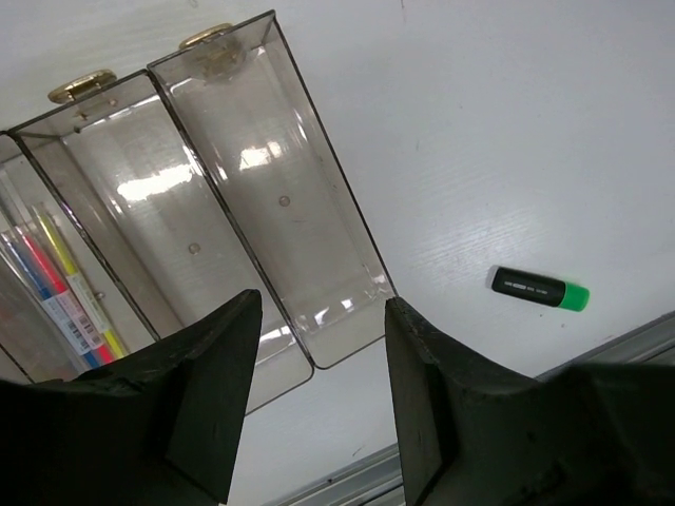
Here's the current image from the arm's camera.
How far from the camera would you say the surface at (466,94) is in centimeters?
34.4 centimeters
I'd like to know which is nearer the camera: the surface at (347,458) or the surface at (332,18).
the surface at (332,18)
Find how much deeper the surface at (483,76) is than the surface at (21,326) in this image. [centimeters]
5.2 centimeters
Give the depth of the surface at (449,400) relative to the camera. [centimeters]
6.7 centimeters
Looking at this photo, what's the depth of the surface at (188,69) in centimeters?
26.2 centimeters
How far does the surface at (188,69) sit from the surface at (449,400) in centimeters?
26.7 centimeters
Calculate the distance from the surface at (483,76) to the surface at (466,94). [centimeters]
2.1 centimeters
